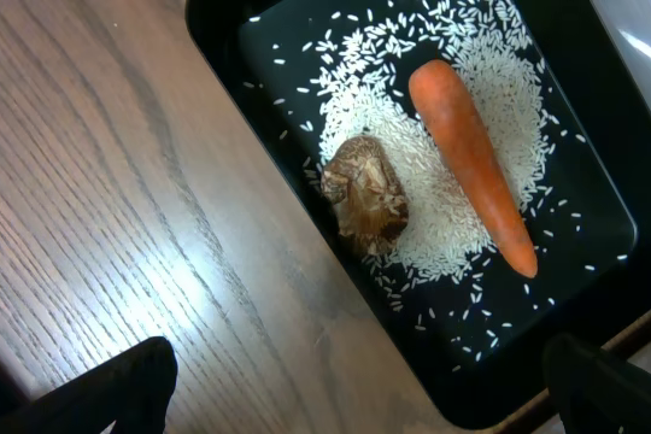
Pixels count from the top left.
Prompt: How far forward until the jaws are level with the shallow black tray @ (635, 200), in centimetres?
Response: 15.8 cm

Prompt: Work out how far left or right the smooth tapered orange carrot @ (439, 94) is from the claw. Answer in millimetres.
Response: right 42 mm

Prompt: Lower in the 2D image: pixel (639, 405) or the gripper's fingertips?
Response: pixel (639, 405)

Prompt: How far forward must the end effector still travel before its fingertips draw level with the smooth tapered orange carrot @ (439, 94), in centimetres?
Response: 14.6 cm

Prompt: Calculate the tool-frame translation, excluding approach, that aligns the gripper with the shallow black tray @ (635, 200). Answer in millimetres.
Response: right 177 mm / down 28 mm

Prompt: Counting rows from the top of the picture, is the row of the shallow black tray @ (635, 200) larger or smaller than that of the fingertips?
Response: smaller

